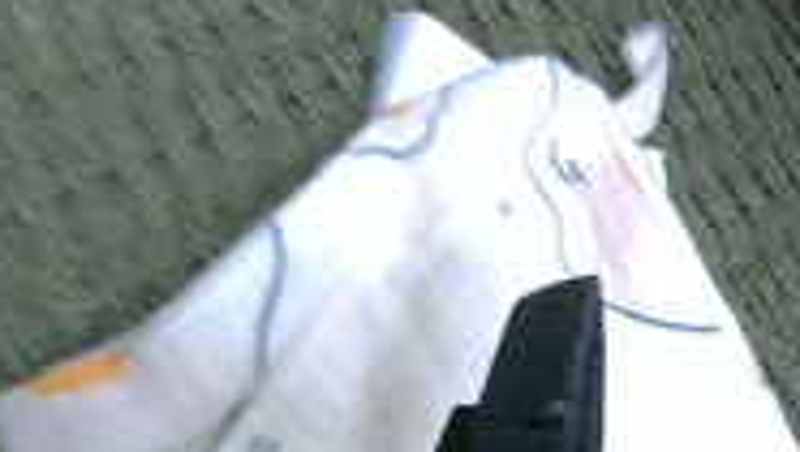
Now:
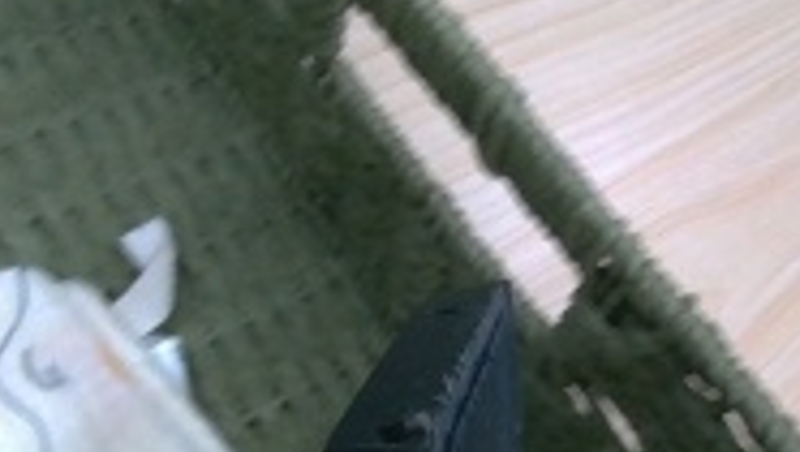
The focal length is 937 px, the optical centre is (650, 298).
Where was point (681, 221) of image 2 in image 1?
out of view
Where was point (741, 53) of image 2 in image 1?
out of view
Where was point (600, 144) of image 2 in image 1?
out of view
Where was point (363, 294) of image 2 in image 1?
out of view
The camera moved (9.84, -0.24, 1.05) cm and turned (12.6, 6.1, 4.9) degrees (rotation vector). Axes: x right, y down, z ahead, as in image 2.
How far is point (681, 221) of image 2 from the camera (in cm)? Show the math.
Same point in image 1: out of view, so can't triangulate
Depth ≈ 32.0 cm
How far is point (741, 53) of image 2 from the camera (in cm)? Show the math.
Same point in image 1: out of view, so can't triangulate
Depth ≈ 37.1 cm
